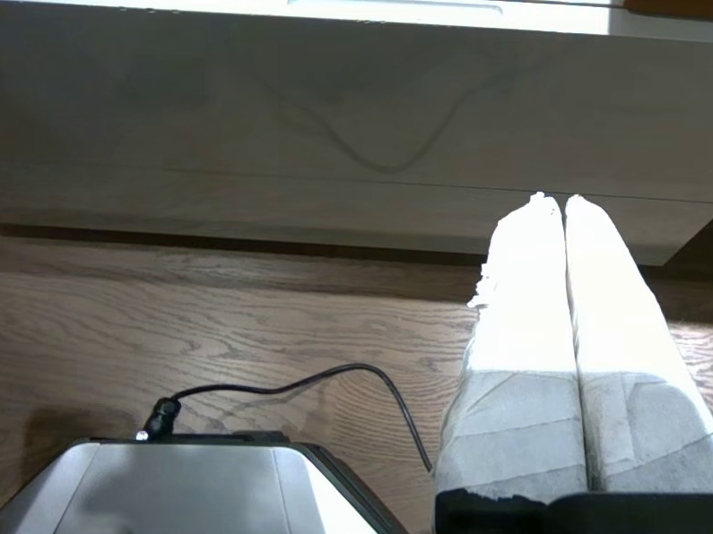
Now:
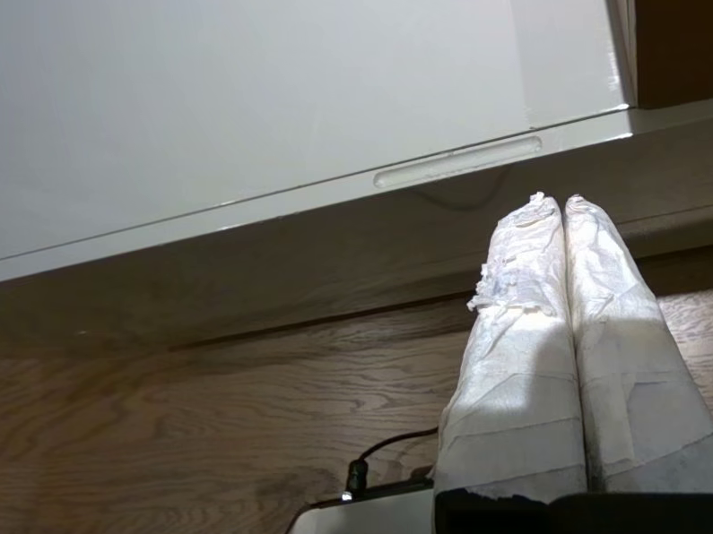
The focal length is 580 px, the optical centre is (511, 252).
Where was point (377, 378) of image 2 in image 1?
[223, 322]
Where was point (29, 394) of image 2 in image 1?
out of view
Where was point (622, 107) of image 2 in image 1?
[606, 3]
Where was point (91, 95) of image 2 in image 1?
out of view
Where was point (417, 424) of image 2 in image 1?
[255, 382]
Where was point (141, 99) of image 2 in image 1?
out of view
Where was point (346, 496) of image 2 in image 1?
[141, 436]
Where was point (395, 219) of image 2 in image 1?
[300, 81]
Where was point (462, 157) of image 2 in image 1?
[405, 4]
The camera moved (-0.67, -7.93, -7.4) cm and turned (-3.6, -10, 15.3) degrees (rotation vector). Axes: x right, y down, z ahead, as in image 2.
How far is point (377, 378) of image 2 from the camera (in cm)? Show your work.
Match in image 1: (223, 322)
Lens distortion: small
Without the rotation = (223, 322) rotated by (3.6, 10, -15.3) degrees = (362, 338)
Shift in y = 338 - 378 = -40 px
Pixels from centre = 338 - 252 = 86 px
Depth = (focal length × move down - pixels from centre × move ahead) / shift = (580 × (-7.93) - 86 × (-7.4)) / (-40) = (-4599.4 - (-636.4)) / (-40) = -3963 / (-40) = 99.1 cm
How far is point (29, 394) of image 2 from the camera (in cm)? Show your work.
Match in image 1: out of view, so can't triangulate
Estimated depth ≈ 115.0 cm
